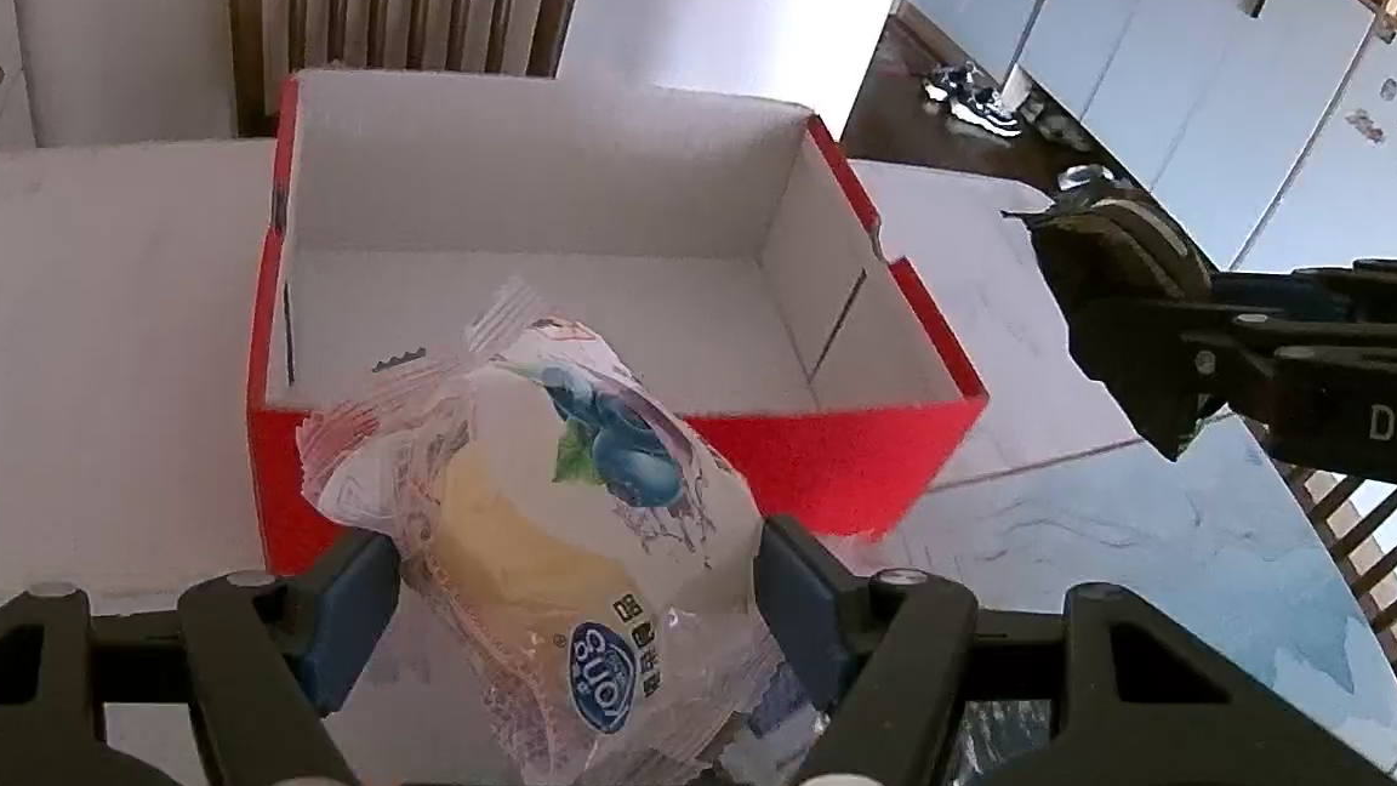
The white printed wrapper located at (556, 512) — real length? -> 8.0 cm
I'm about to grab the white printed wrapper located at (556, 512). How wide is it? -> 5.0 cm
